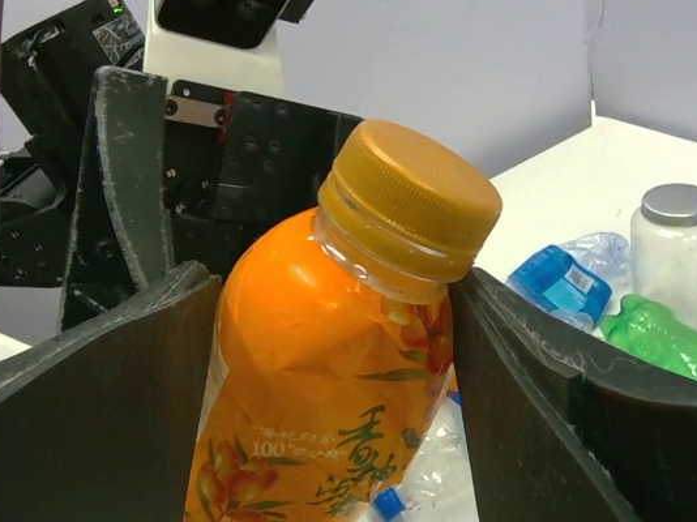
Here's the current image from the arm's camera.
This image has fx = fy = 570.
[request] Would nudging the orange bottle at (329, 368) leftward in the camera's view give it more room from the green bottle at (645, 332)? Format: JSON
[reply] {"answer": "yes"}
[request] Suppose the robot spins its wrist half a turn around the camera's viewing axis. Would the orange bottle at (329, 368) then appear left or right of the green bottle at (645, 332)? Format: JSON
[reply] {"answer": "right"}
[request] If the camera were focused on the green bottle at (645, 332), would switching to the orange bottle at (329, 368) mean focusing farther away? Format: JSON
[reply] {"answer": "no"}
